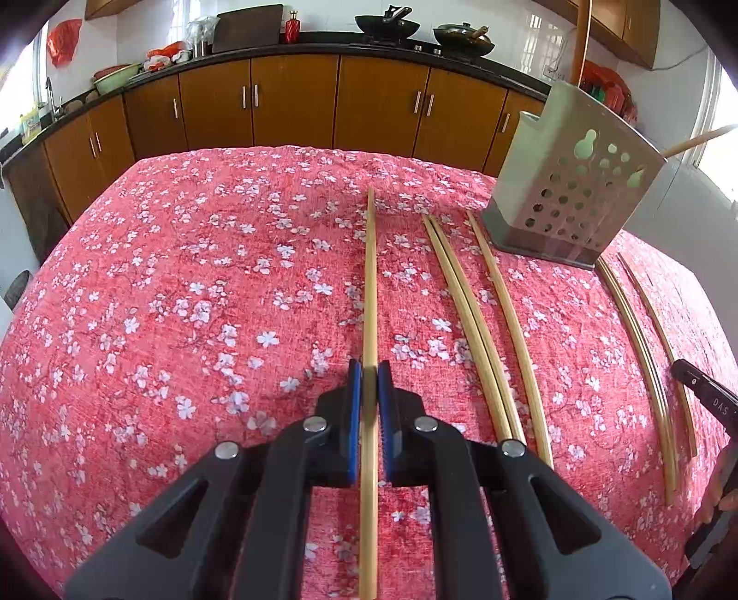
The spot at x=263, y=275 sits 6.4 in from the camera.
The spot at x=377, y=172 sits 10.3 in from the camera.
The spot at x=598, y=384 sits 5.5 in from the camera.
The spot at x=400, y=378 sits 5.3 in from the camera.
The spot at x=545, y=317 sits 6.8 in from the camera.
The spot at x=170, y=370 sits 4.6 in from the camera.
